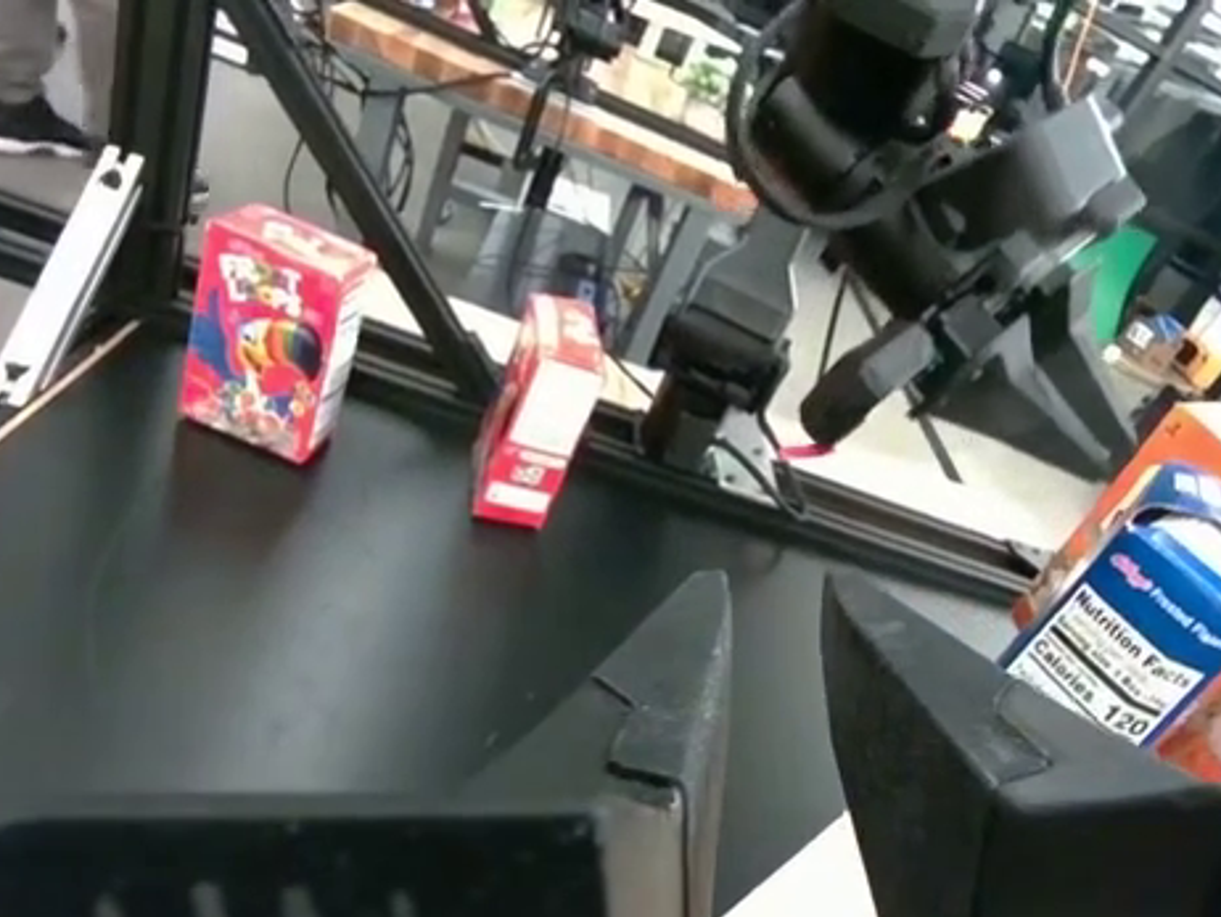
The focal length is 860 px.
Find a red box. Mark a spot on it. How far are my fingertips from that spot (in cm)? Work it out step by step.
Where the fingertips would meet: at (792, 616), depth: about 10.9 cm
Red box: at (273, 339), depth: about 45.1 cm
Forward = object depth - fingertip depth = 45.1 - 10.9 = 34.2 cm
Right of the fingertips: about -24.0 cm
Down from the fingertips: about -8.7 cm
Straight-line distance = sqrt(forward^2 + right^2 + down^2) = sqrt(34.2^2 + (-24.0)^2 + (-8.7)^2) = 42.7 cm
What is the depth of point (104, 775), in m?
0.32
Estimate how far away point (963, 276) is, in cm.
32.5
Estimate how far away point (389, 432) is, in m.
0.55
